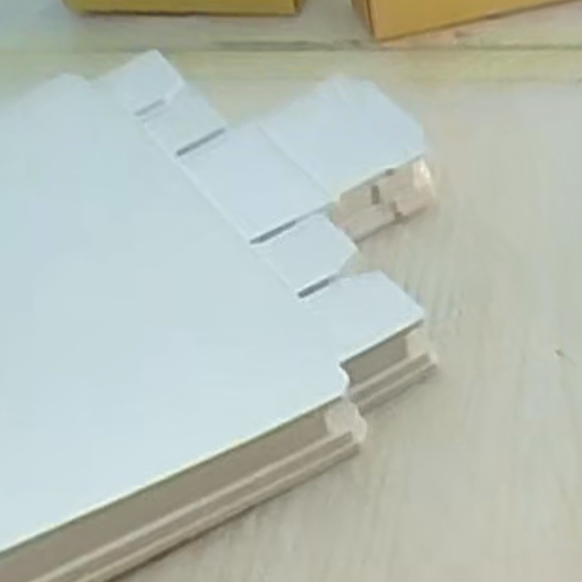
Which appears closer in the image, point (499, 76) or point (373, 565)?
point (373, 565)

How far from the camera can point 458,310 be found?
31.2 centimetres

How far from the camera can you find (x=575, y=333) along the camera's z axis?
0.984 feet

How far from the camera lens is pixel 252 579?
0.25 meters

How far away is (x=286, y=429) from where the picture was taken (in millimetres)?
263

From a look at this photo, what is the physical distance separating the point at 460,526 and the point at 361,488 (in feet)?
0.09

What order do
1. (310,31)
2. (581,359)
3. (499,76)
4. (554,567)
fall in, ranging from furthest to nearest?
1. (310,31)
2. (499,76)
3. (581,359)
4. (554,567)

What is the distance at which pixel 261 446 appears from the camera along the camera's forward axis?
261 mm

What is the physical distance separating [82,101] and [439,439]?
7.14 inches

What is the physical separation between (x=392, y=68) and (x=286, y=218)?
0.12m

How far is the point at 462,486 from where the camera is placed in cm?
26.7

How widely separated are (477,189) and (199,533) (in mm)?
159

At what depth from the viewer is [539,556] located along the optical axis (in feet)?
0.82

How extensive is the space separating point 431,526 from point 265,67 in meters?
0.23

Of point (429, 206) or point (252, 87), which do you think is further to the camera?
point (252, 87)

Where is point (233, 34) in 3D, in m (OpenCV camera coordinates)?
(-0.025, -0.111, 0.463)

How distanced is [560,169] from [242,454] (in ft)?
0.54

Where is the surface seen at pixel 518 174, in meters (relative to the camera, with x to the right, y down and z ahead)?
(0.077, -0.039, 0.363)

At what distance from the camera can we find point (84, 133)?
364mm

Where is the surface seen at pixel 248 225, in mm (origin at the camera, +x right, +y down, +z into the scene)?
(-13, -20, 323)

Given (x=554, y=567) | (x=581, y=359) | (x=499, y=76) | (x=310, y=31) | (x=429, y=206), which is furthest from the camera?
(x=310, y=31)

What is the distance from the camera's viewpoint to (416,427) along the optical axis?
0.28 meters

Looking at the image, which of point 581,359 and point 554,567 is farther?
point 581,359
